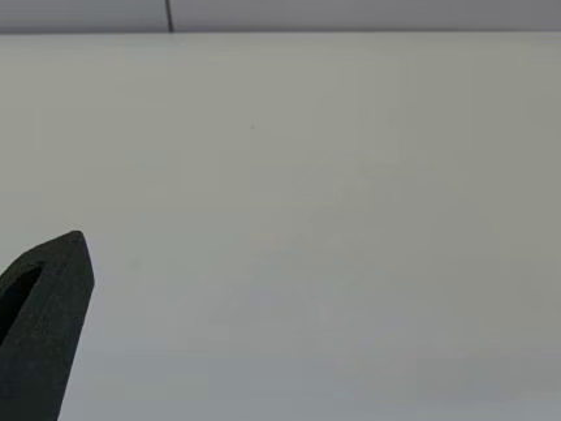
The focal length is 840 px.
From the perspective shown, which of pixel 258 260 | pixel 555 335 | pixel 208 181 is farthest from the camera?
pixel 208 181

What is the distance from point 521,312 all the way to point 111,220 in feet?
0.757

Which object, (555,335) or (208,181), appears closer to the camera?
(555,335)

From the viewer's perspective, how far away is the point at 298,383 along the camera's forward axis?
1.198 feet

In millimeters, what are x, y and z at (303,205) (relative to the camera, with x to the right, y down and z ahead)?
(14, -2, 485)

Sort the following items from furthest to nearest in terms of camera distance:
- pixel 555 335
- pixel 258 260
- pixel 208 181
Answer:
1. pixel 208 181
2. pixel 258 260
3. pixel 555 335

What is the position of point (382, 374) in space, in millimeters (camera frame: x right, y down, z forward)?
(45, 73, 366)

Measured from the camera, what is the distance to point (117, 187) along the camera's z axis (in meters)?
0.512

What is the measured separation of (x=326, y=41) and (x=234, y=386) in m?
0.380

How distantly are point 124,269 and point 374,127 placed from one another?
0.202m

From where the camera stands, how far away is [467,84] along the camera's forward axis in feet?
1.977

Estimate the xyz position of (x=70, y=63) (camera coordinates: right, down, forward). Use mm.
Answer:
(-156, -109, 659)

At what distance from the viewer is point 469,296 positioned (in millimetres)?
408

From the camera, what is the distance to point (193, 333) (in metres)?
0.398

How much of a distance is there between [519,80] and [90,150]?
304mm

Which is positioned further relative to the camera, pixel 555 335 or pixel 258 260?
pixel 258 260

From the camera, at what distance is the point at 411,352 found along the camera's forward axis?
1.235ft

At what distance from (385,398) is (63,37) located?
46.3 cm

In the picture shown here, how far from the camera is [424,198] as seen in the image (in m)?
0.483

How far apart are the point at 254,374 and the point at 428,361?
0.257 feet

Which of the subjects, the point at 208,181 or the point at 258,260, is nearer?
the point at 258,260

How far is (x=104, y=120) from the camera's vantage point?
58.3 cm

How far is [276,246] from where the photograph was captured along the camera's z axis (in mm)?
452
